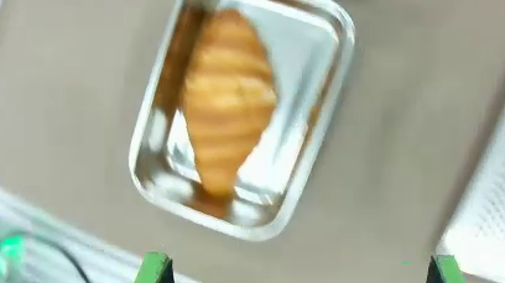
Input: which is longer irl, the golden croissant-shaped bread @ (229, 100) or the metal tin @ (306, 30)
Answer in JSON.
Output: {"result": "metal tin"}
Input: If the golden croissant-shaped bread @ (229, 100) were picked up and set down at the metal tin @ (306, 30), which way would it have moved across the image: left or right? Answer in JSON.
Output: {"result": "right"}
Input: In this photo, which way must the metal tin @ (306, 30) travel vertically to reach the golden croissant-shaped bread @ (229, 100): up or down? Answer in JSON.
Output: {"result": "down"}
